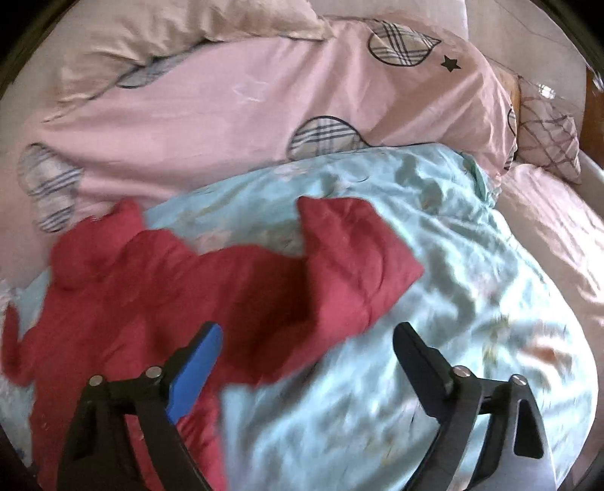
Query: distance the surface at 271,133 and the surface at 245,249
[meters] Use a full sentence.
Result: Measured point to point, the surface at 271,133 and the surface at 245,249 are 0.268 m apart.
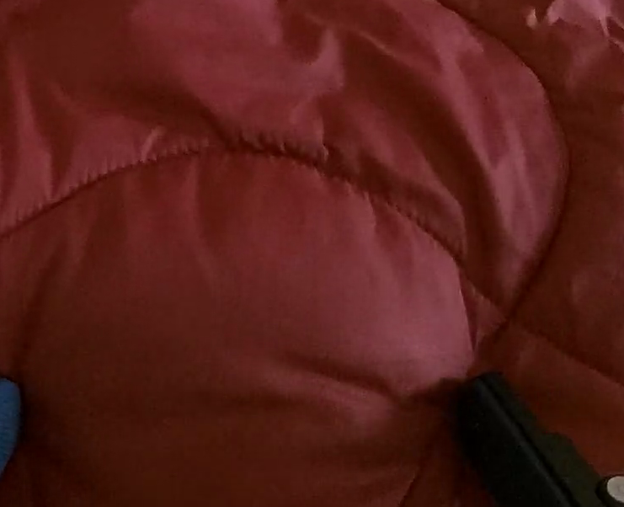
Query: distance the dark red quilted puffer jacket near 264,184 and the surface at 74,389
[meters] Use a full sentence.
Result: Measured point to point, the dark red quilted puffer jacket near 264,184 and the surface at 74,389 are 0.058 m apart.
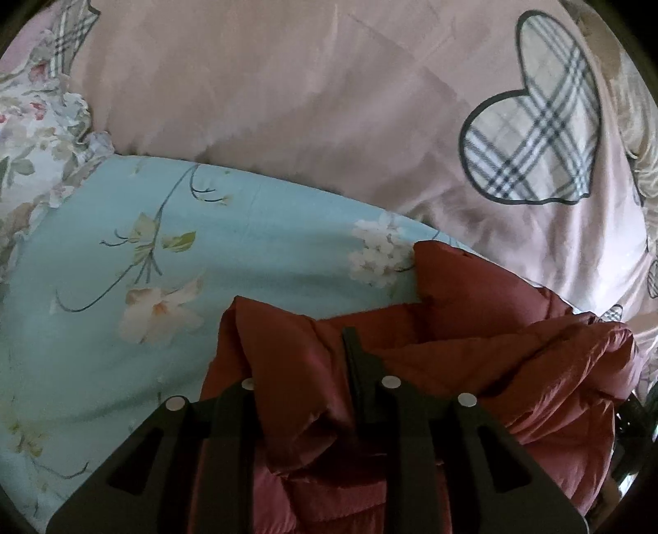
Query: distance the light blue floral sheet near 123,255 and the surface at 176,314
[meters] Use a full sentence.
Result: Measured point to point, the light blue floral sheet near 123,255 and the surface at 176,314 are 0.075 m apart.
